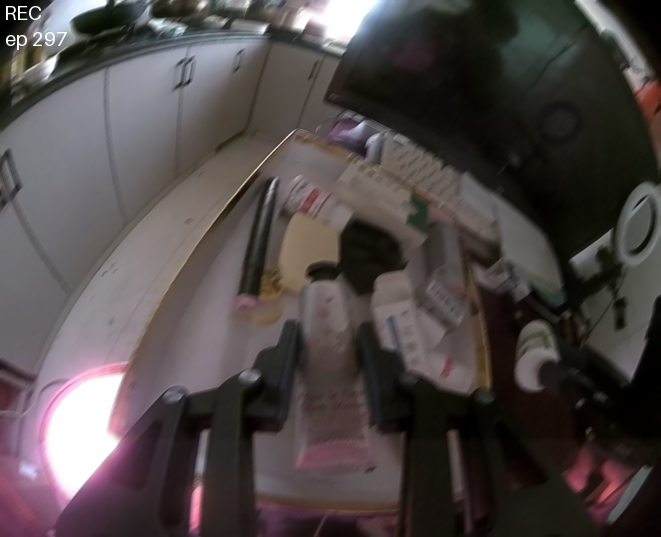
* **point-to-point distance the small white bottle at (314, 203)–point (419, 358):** 0.143 m
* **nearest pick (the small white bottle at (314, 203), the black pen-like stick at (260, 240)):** The black pen-like stick
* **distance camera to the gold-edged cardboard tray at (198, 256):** 0.137 m
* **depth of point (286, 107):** 1.341 m
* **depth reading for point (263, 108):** 1.362 m
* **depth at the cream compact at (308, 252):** 0.183 m
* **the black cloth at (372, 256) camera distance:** 0.204 m
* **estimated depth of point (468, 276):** 0.230 m
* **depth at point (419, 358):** 0.154 m
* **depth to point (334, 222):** 0.208 m
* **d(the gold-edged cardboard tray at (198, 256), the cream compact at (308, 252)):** 0.078 m
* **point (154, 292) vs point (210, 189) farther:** Point (210, 189)
